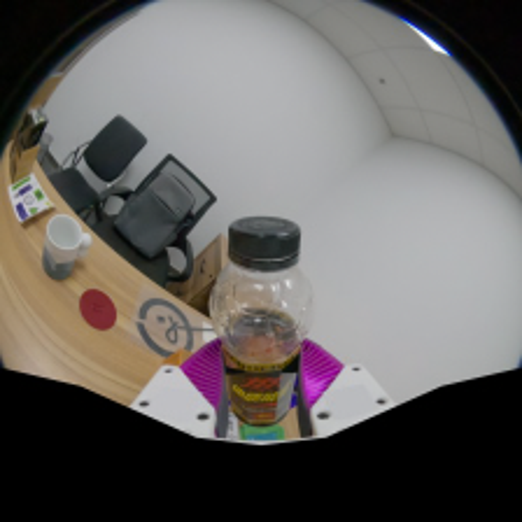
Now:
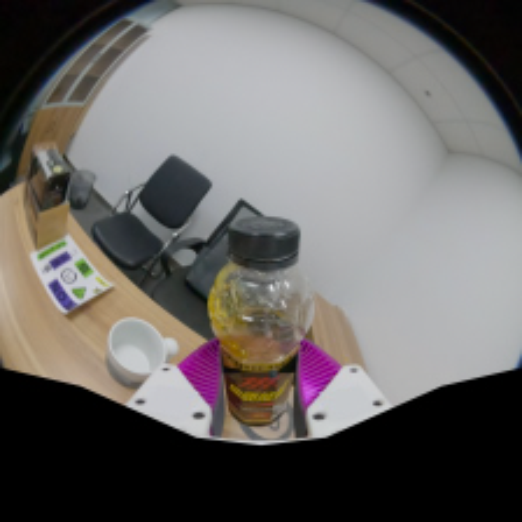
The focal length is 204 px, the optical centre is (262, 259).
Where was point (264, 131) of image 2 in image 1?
[204, 96]
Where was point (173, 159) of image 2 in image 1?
[118, 119]
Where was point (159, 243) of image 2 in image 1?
[95, 195]
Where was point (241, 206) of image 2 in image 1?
[168, 160]
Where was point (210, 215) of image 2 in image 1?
[143, 171]
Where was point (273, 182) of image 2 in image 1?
[203, 142]
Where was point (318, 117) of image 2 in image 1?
[257, 87]
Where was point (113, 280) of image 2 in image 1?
[56, 204]
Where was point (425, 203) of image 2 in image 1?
[353, 174]
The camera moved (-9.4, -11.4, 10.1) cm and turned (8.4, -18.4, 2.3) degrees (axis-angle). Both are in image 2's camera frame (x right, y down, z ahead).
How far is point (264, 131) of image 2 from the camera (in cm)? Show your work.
In image 1: (204, 96)
Lens distortion: too large to triangulate
Depth by eye ≈ 119.9 cm
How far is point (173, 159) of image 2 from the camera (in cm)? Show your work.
In image 1: (118, 119)
Lens distortion: too large to triangulate
Depth by eye ≈ 107.8 cm
